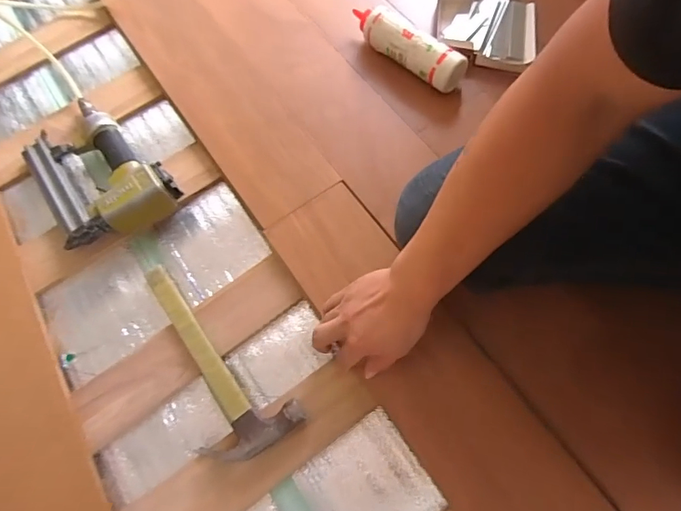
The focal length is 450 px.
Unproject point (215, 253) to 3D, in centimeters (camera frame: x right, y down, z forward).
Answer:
(-18.3, -0.2, 65.8)

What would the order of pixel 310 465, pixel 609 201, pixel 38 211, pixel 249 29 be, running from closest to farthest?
pixel 609 201 < pixel 310 465 < pixel 38 211 < pixel 249 29

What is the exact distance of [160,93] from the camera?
77.2cm

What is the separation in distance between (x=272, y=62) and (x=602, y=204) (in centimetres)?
57.2

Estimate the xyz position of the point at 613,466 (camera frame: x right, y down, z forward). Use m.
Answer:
(0.304, 0.234, 0.497)

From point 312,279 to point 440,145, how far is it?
0.280 metres

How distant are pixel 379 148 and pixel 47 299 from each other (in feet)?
1.751

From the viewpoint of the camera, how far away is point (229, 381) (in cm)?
56.6

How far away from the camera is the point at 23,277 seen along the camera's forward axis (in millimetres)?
655

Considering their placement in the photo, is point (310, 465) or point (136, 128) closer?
point (310, 465)

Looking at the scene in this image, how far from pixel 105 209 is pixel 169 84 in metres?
0.263

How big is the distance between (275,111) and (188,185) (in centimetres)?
18.1

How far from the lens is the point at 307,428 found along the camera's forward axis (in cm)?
55.7

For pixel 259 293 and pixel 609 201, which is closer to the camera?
pixel 609 201

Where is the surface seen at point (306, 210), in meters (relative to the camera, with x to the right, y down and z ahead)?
(-0.050, -0.065, 0.646)

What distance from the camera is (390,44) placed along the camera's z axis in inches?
27.89

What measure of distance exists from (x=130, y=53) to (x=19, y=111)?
0.219 m

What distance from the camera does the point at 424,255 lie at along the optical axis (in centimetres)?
43.7

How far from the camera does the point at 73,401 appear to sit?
0.584 metres

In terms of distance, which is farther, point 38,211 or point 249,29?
point 249,29

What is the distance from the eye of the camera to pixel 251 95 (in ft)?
2.393

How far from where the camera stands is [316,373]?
58.1 cm

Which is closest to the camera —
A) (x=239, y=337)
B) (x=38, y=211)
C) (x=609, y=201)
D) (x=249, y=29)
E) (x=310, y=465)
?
(x=609, y=201)
